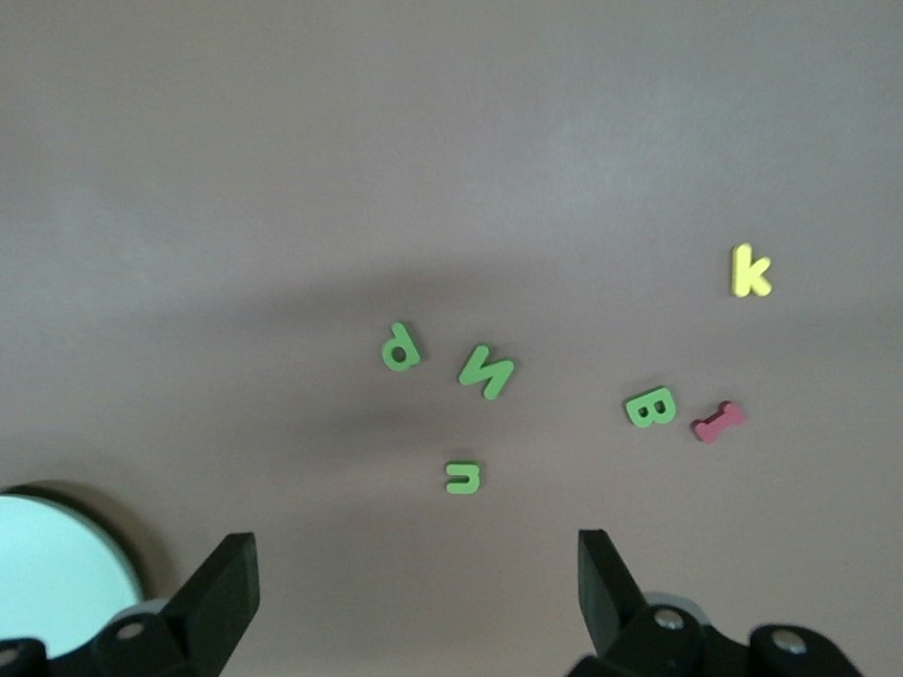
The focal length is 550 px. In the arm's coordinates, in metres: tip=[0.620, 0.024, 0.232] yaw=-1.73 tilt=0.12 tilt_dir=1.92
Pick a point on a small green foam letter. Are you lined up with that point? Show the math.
Small green foam letter: at (474, 373)
Spot straight below the gripper: (470, 369)
Offset right in the picture ≈ 0.002 m
Offset up in the picture ≈ -0.003 m
Picture right, in the arm's axes = (cos(yaw), sin(yaw)) = (cos(-1.73), sin(-1.73)) = (-0.159, -0.987)
Picture up, in the arm's axes = (-sin(yaw), cos(yaw)) = (0.987, -0.159)
Move = offset right * picture right + offset up * picture up = 0.002 * (-0.159, -0.987) + (-0.003) * (0.987, -0.159) = (-0.003, -0.001) m
New position = tip + move = (0.620, 0.024) + (-0.003, -0.001) = (0.617, 0.023) m
Distance to move = sqrt((-0.003)^2 + (-0.001)^2) = 0.003 m
Lined up (within 0.02 m)? 0.003 < 0.02, so yes
